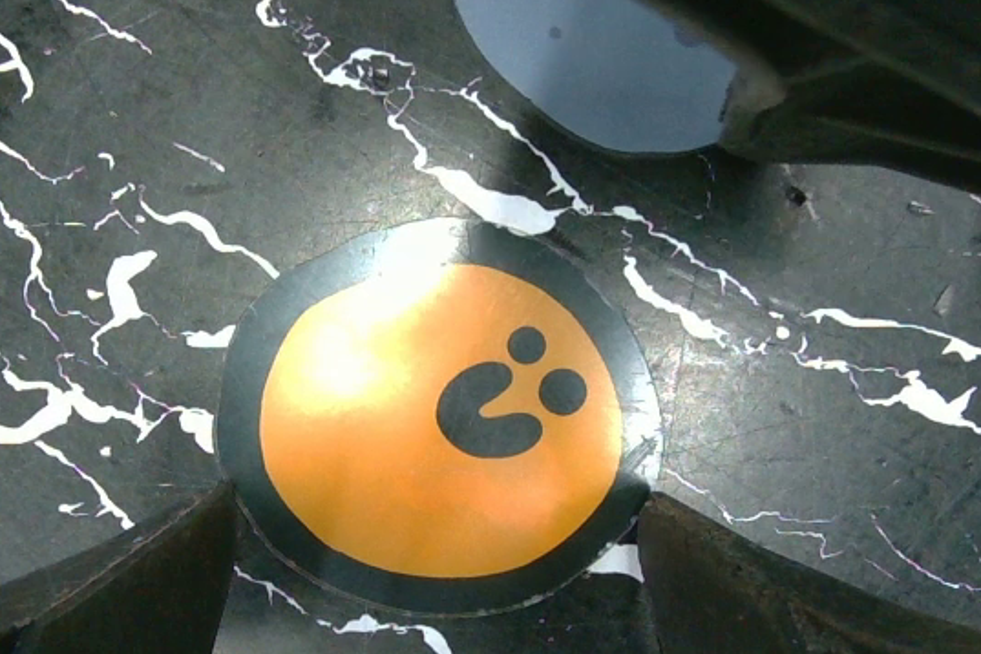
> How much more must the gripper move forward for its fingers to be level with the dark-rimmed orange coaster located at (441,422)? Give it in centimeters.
Approx. 1.3 centimeters
